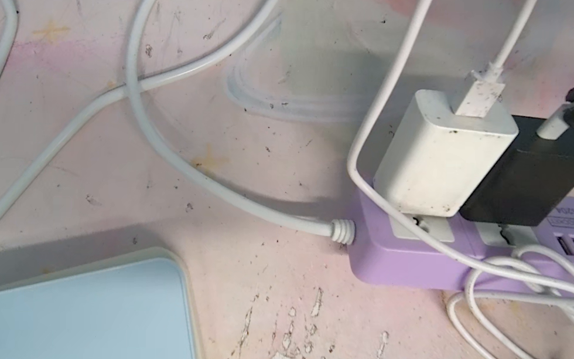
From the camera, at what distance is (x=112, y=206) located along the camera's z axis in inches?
9.20

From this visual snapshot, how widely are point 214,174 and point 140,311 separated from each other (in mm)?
87

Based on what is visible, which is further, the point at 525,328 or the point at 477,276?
the point at 525,328

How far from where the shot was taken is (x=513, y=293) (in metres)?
0.23

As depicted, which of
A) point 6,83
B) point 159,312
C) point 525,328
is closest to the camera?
point 159,312

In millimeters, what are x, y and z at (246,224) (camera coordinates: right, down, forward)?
(-26, 26, 245)

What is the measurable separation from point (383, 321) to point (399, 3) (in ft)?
0.70

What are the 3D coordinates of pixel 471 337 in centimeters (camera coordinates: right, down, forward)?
(11.2, 9.0, 25.3)

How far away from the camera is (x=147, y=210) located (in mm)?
236

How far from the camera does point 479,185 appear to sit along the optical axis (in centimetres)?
19.7

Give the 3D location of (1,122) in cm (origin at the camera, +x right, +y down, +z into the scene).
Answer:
(-17.8, -3.3, 23.3)

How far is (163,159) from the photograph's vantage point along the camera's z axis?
9.63 inches

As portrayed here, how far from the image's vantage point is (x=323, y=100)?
271 millimetres

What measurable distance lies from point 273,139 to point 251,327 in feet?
0.36

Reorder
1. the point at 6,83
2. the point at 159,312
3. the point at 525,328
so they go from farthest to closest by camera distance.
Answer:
the point at 525,328
the point at 6,83
the point at 159,312

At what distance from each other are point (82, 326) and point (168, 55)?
162 millimetres

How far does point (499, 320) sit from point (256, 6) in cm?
25.3

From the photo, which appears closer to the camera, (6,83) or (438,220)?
(438,220)

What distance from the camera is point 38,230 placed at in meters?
0.22

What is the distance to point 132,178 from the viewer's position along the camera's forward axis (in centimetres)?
23.9

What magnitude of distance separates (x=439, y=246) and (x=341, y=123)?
0.342ft

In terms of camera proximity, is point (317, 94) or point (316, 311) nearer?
point (316, 311)

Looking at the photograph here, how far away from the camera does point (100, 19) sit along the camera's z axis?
25.7 cm
